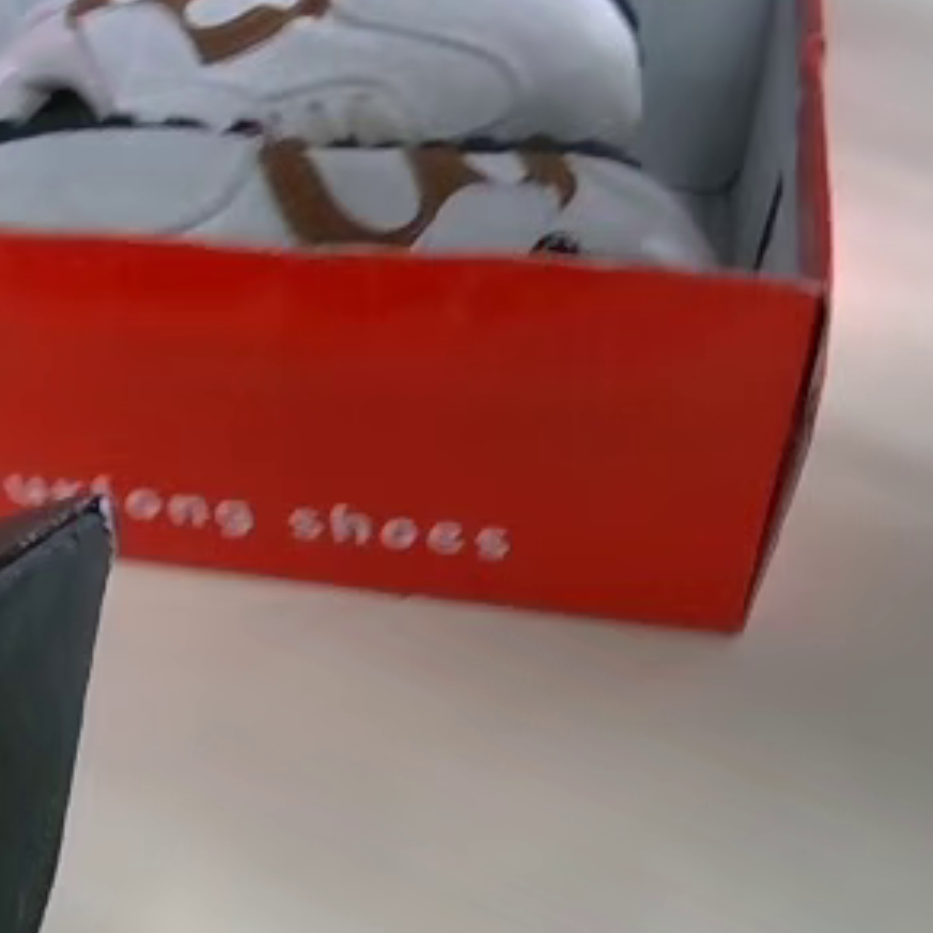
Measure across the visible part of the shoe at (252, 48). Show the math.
Physical size: about 14.3 cm
Edges: (4, 48), (636, 48)
Apparent size = 636 - 4 = 632 px
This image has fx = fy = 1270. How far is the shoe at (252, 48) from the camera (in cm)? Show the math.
Distance from the camera = focal length * physical size / apparent size = 1270 * 14.3 / 632 = 28.7 cm
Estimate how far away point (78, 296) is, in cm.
20.1
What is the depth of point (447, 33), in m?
0.272
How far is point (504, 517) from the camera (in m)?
0.221
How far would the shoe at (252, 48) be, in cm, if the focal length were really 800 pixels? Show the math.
Distance from the camera = focal length * physical size / apparent size = 800 * 14.3 / 632 = 18.1 cm
